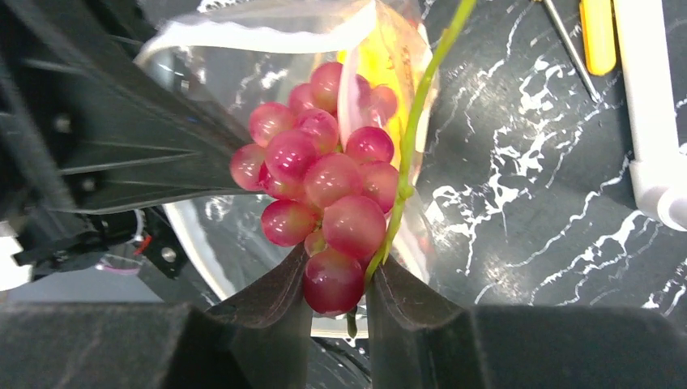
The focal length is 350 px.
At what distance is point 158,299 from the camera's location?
1.626ft

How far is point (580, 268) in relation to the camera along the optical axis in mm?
313

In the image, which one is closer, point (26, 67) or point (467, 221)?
point (26, 67)

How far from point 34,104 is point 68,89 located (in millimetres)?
11

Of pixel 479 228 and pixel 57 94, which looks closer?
pixel 57 94

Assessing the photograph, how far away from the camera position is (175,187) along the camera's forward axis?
5.93 inches

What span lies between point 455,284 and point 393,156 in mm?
262

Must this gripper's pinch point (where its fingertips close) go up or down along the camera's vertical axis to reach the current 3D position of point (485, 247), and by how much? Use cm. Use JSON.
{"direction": "down", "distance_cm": 2.8}

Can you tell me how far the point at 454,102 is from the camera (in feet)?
1.04

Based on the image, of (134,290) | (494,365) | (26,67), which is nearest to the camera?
(494,365)

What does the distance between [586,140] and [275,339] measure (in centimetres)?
32.2

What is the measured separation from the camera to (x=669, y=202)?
239 mm

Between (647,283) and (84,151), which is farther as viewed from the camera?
(647,283)

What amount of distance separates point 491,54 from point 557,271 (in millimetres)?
204

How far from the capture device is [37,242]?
1.094 ft

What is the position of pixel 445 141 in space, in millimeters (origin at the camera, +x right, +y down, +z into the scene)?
(95, -53, 327)

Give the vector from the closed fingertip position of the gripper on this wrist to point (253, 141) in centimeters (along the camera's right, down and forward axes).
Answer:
(-3.7, -4.4, 0.3)

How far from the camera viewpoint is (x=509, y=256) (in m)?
0.33

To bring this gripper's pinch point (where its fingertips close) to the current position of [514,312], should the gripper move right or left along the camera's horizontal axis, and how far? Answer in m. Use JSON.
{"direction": "right", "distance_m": 0.018}

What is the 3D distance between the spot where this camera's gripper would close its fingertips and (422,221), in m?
0.21

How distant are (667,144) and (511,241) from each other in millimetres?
134

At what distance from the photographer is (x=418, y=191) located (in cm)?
34.5

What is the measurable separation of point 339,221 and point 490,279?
11.28 inches

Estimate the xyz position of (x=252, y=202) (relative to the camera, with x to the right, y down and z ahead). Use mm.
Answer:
(-107, 5, 410)

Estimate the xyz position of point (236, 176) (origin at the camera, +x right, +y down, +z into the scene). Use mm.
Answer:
(-42, -9, 136)

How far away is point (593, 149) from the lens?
0.953 ft

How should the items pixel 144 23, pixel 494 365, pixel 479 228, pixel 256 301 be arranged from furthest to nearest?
1. pixel 479 228
2. pixel 144 23
3. pixel 256 301
4. pixel 494 365
